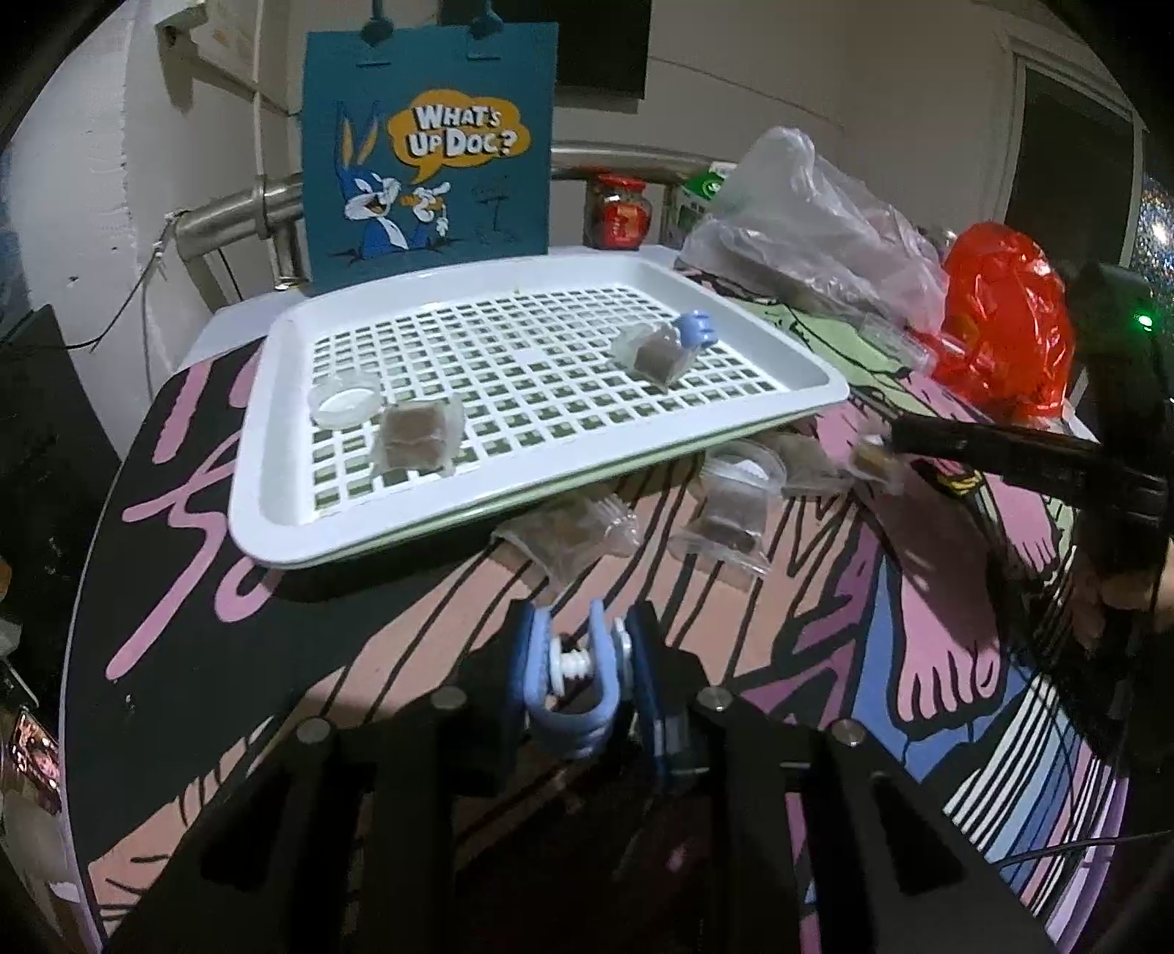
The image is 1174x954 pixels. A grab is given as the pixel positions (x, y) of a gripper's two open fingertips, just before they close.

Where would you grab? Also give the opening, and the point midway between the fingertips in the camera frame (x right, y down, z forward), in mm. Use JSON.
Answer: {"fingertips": [[347, 442], [502, 433]], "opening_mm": 74, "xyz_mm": [-73, -26, 194]}

